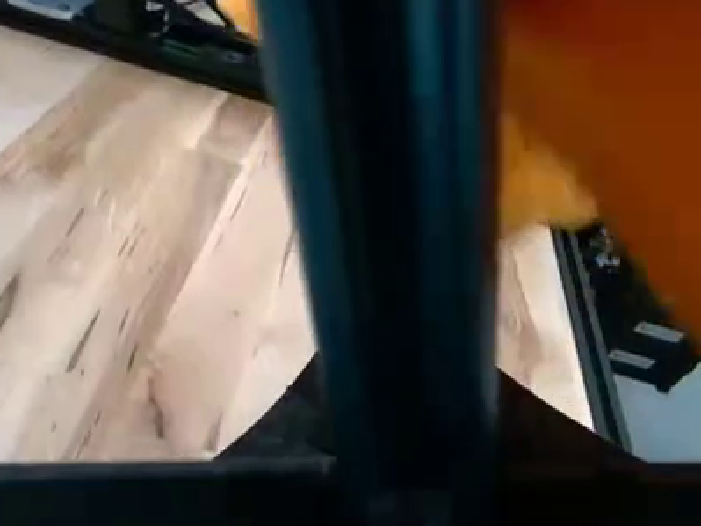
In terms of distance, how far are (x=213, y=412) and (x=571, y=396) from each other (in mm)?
199

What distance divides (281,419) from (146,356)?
8.88 inches

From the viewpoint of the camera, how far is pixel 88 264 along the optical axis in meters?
0.301

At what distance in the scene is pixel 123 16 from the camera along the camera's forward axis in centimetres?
43.7

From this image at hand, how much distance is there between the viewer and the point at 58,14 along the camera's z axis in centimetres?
42.2

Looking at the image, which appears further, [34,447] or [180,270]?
[180,270]

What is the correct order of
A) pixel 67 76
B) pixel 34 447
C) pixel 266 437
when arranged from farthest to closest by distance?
1. pixel 67 76
2. pixel 34 447
3. pixel 266 437

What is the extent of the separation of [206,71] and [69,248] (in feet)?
0.684

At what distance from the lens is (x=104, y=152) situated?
0.369 m

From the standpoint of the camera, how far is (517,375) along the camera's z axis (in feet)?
1.073

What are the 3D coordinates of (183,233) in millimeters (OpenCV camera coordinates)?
(-99, -18, 337)

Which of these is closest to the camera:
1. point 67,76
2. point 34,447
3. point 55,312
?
point 34,447

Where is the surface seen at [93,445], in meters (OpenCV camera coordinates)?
(-0.106, 0.076, 0.235)

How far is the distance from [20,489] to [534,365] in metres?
0.331

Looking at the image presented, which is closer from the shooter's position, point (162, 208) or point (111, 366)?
point (111, 366)

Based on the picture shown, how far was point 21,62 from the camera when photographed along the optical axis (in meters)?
0.418

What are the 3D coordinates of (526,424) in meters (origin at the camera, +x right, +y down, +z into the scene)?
(0.020, 0.019, 0.066)

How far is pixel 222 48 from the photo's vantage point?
46.3 centimetres

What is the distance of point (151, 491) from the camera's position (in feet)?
0.112

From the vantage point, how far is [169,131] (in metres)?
0.405

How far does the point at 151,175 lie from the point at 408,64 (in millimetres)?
350

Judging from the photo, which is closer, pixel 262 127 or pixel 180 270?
pixel 180 270

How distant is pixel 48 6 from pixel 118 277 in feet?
0.852
